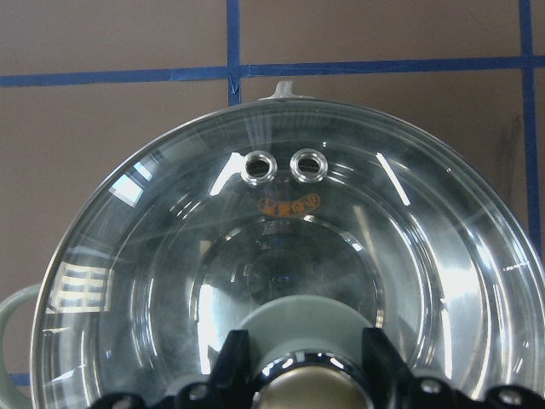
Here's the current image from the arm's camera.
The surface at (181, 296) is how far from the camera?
9.5 inches.
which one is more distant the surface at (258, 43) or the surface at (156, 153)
The surface at (258, 43).
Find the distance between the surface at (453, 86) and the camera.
12.6 inches.
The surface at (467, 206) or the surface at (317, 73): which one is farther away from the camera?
The surface at (317, 73).
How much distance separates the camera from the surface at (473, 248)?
7.7 inches.
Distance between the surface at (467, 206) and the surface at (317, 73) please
7.0 inches.
